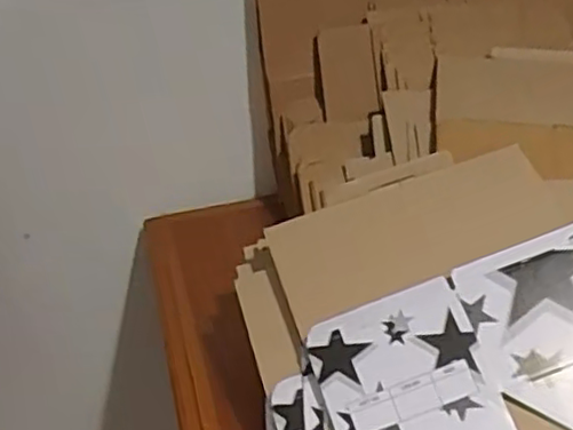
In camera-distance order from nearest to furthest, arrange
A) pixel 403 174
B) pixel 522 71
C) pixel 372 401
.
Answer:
pixel 372 401, pixel 403 174, pixel 522 71

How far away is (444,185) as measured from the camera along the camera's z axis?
75.0 centimetres

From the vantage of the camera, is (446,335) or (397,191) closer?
(446,335)

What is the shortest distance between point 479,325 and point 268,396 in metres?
0.200

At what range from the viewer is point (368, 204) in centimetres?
75.6

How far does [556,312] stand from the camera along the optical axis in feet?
2.059

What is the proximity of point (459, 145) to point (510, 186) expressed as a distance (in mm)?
133

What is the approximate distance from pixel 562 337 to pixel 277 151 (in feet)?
1.784

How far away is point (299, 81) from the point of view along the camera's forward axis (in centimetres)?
100.0

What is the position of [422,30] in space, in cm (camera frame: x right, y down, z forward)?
(17.9, -24.1, 97.2)

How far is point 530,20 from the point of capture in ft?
3.232

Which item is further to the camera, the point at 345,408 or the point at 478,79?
the point at 478,79

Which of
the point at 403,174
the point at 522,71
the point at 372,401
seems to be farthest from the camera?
the point at 522,71

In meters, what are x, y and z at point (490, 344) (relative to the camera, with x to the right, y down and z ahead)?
(0.176, 0.112, 0.625)

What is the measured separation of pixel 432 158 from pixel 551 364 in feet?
0.786

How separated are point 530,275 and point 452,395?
5.10 inches

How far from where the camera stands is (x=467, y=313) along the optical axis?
2.101ft

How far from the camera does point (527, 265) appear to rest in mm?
650

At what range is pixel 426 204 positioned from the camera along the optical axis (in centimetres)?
75.6

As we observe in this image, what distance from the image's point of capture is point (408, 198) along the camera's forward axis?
0.758 meters

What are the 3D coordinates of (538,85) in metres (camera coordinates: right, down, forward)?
(0.320, -0.165, 0.930)

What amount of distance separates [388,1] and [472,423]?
0.574 meters

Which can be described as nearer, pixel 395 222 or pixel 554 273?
pixel 554 273
